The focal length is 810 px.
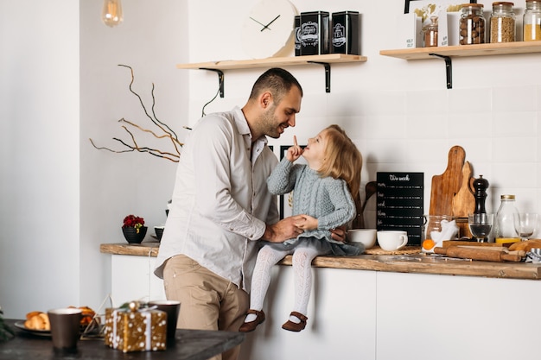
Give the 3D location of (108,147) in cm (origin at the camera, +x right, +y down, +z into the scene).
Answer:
(-74, -15, 369)

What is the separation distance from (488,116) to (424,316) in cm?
103

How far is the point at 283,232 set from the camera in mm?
3223

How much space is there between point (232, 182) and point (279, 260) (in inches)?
14.9

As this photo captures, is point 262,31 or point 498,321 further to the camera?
point 262,31

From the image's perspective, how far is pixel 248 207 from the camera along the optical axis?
318 centimetres

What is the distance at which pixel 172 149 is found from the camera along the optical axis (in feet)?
13.5

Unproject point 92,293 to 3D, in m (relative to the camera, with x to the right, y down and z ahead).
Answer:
(-0.79, 0.50, 3.61)

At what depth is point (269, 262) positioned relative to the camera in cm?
316

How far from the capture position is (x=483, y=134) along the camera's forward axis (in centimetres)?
358

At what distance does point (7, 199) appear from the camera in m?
3.66

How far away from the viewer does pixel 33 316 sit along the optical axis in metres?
2.00

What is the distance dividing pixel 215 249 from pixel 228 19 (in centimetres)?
155

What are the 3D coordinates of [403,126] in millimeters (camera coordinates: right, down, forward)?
(611, -247, 3740)

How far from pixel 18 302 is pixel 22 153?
2.19ft

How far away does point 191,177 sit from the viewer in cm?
308

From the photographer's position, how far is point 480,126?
3592 mm

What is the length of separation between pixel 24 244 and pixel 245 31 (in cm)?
147

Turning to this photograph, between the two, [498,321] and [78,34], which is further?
[78,34]

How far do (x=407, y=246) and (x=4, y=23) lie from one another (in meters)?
2.06

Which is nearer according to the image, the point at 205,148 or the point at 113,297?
the point at 205,148
